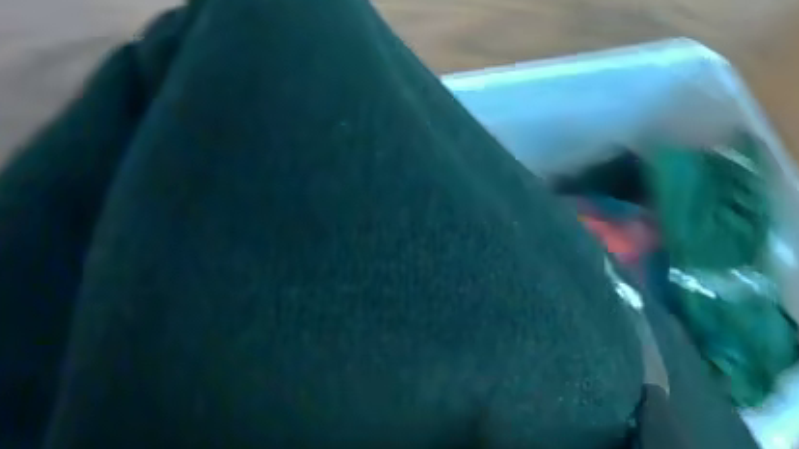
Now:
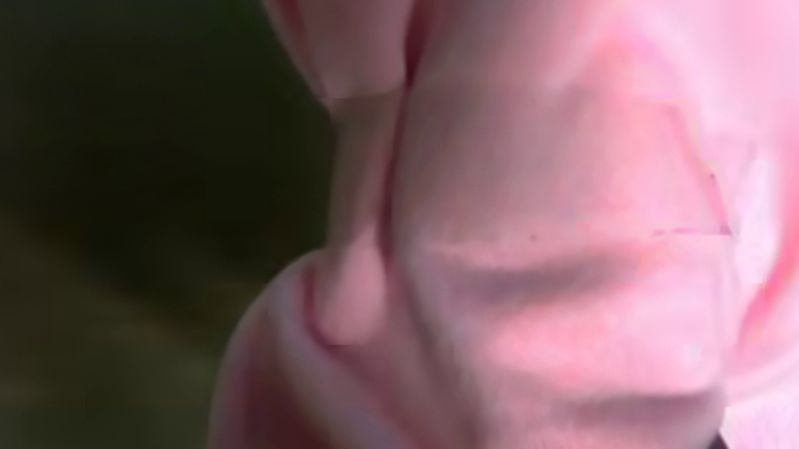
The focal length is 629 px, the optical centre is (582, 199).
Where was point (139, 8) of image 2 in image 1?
out of view
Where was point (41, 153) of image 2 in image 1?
out of view
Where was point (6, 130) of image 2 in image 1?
out of view
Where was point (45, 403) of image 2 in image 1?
out of view
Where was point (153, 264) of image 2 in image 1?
out of view
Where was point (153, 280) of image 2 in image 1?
out of view
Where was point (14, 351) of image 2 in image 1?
out of view
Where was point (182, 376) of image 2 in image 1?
out of view
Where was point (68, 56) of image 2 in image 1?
out of view
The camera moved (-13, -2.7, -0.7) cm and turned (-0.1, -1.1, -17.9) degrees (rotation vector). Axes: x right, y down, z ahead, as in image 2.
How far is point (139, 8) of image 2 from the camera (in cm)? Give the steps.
Match in image 1: out of view, so can't triangulate
Depth by eye ≈ 33.7 cm
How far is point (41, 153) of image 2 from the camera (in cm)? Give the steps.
Match in image 1: out of view, so can't triangulate
Depth by eye ≈ 29.2 cm
